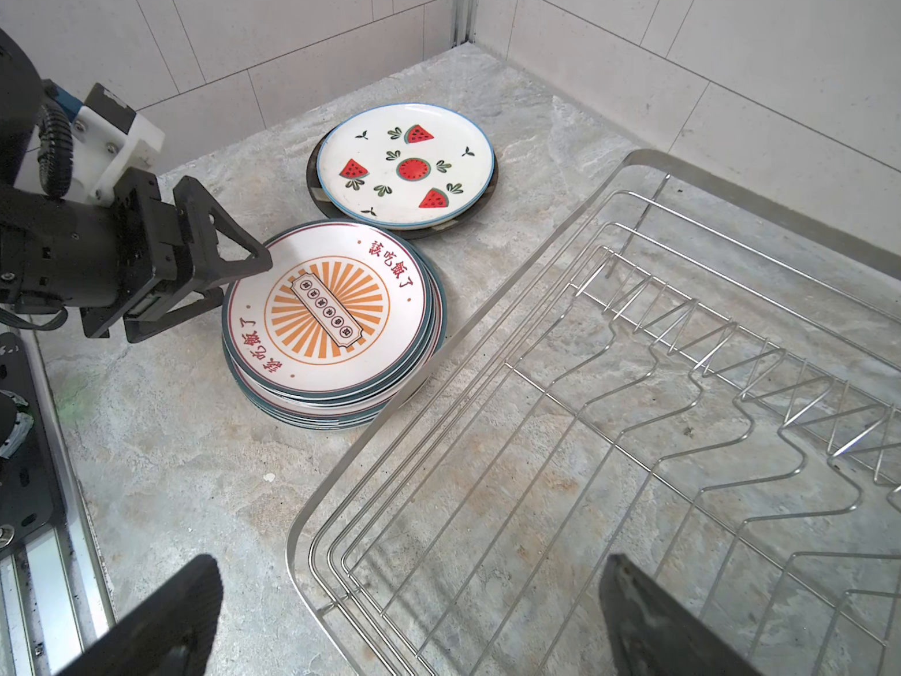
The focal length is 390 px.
| end effector approach offset of the dish rack at pixel [695, 412] | 8.4 inches |
| L/R of the dish rack at pixel [695, 412] w.r.t. gripper | right |
